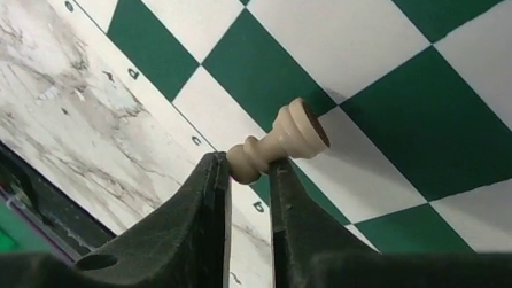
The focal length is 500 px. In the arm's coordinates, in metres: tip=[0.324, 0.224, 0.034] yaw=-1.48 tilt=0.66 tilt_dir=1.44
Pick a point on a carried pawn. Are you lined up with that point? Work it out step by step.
Carried pawn: pixel (297, 140)
Where the gripper would land if lowered vertically: (285, 128)
Offset right in the picture: about 0.017 m
Offset up in the picture: about 0.019 m (measured parallel to the ground, though from here the point appears below the landing spot)
Picture right, in the arm's axes = (cos(yaw), sin(yaw)) = (cos(-1.48), sin(-1.48)) = (0.091, -0.996)
Picture up, in the arm's axes = (-sin(yaw), cos(yaw)) = (0.996, 0.091)
Move = offset right * picture right + offset up * picture up = 0.017 * (0.091, -0.996) + 0.019 * (0.996, 0.091) = (0.020, -0.015) m
New position = tip + move = (0.324, 0.224) + (0.020, -0.015) = (0.344, 0.209) m
Distance to move = sqrt(0.020^2 + (-0.015)^2) = 0.025 m
Lined up (within 0.02 m)? 0.025 >= 0.02, so no
